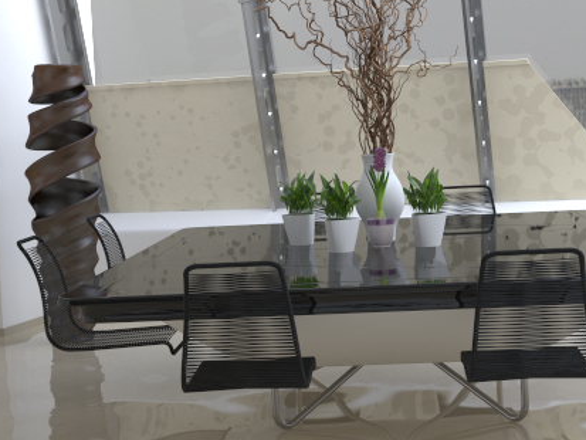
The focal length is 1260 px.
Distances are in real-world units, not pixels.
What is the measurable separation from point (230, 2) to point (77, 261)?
228cm

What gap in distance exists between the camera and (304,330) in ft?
16.7

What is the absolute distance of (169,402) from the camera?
20.8ft

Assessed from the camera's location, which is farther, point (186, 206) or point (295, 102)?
point (186, 206)

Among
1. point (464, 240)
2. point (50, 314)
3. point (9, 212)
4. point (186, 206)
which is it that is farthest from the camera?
point (186, 206)

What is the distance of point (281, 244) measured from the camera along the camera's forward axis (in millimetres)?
6315

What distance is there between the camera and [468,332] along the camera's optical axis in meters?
5.12

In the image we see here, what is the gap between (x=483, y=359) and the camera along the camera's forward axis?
4.67 meters

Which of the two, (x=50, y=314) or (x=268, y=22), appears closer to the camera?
(x=50, y=314)

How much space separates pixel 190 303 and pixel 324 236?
7.86ft

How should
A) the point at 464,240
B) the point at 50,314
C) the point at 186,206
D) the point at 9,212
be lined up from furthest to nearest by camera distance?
the point at 186,206
the point at 9,212
the point at 464,240
the point at 50,314

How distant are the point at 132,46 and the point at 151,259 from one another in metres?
3.85

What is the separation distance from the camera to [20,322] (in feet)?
29.2

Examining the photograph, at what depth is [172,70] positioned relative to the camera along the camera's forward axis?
9.44m

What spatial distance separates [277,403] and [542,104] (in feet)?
12.7

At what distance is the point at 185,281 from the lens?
427cm

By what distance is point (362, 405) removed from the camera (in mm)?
6068

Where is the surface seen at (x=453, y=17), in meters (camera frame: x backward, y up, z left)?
(-8.68, 1.40, -1.11)

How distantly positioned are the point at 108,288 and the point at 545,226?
2.62 metres

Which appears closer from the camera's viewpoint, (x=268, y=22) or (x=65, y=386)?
(x=65, y=386)

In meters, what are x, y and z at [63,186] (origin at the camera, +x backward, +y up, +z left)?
(-8.50, 0.23, 1.55)

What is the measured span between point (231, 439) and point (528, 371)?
159 cm

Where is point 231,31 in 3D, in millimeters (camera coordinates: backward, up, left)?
(-9191, 1381, 448)
